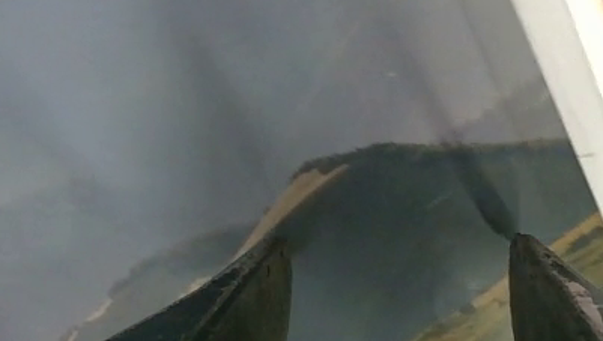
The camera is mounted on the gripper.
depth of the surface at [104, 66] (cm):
14
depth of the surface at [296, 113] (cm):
14
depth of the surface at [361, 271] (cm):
16
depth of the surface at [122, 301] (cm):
17
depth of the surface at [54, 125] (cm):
15
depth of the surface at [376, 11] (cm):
13
